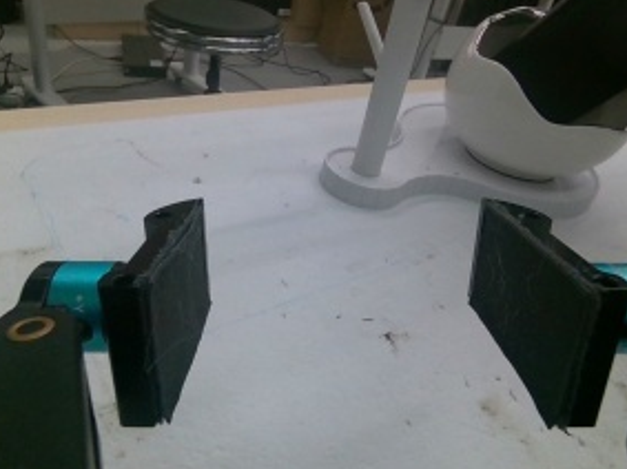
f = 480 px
1. How far from the camera would you say the surface at (541, 452) is?
195 millimeters
2. Figure out the depth difference between the surface at (238, 87) and the closer surface at (614, 109)
1760 millimeters
3. Of the surface at (517, 162) and the surface at (444, 308), which is a longer way from the camera?
The surface at (517, 162)
4. What is the distance between the camera and the surface at (5, 352)?
61 millimeters
5. Checking: how far is the surface at (435, 116) from my camera right now?
442 millimeters
6. how far apart the surface at (435, 116) and the surface at (541, 452)
316 millimeters
